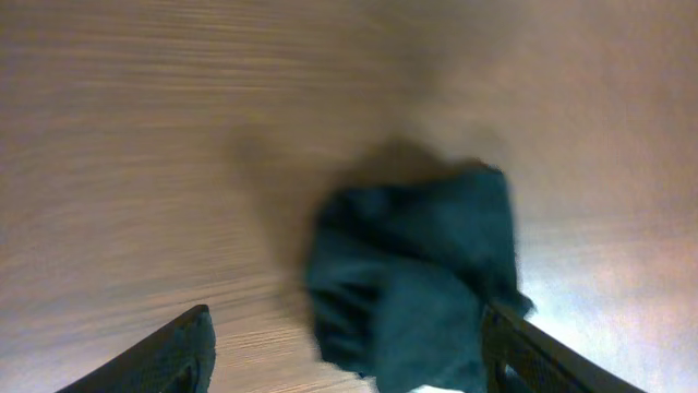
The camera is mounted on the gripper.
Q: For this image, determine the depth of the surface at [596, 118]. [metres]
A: 0.348 m
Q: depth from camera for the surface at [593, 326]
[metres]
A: 0.356 m
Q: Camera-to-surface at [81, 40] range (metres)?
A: 0.226 m
